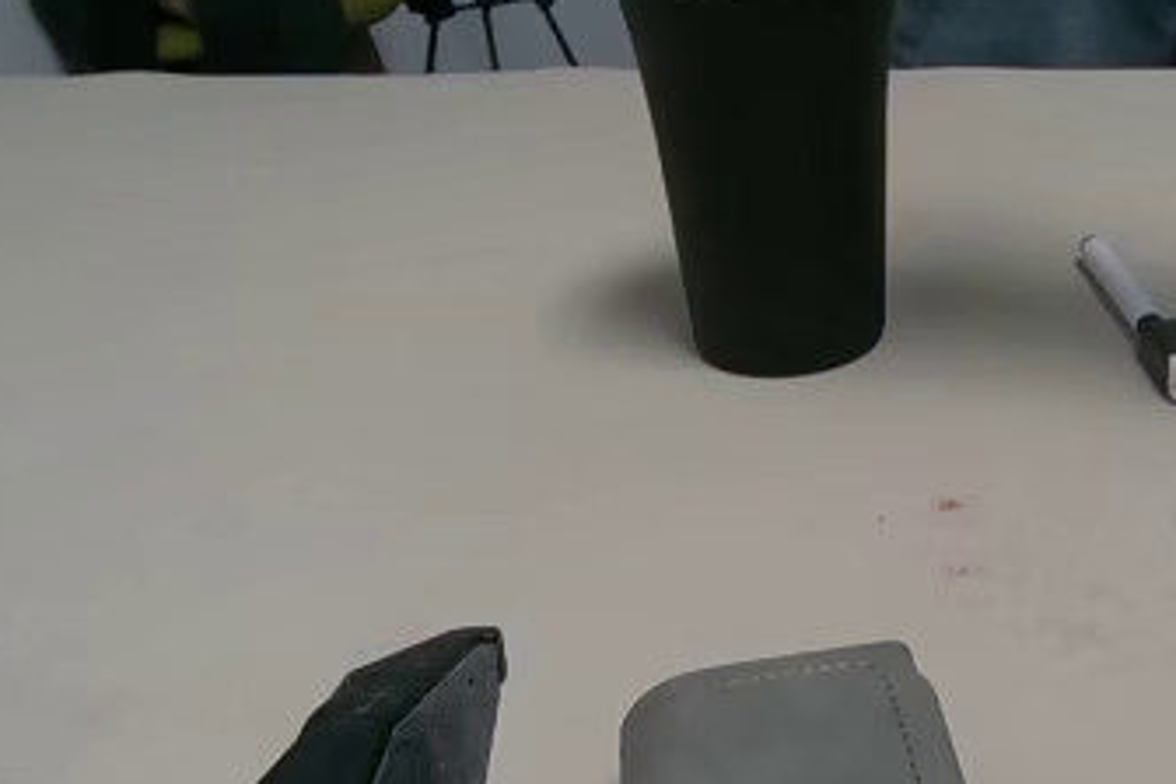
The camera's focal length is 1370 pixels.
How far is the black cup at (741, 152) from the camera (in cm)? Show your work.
True size ~ 6.3 cm
Edge pixels: (659, 152), (883, 152)
Size in pixels = 883 - 659 = 224 px
Depth = focal length * true size / size in pixels = 1370 * 6.3 / 224 = 38.5 cm
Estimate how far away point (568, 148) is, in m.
0.639
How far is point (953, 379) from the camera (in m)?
0.397
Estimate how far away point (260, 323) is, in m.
0.489
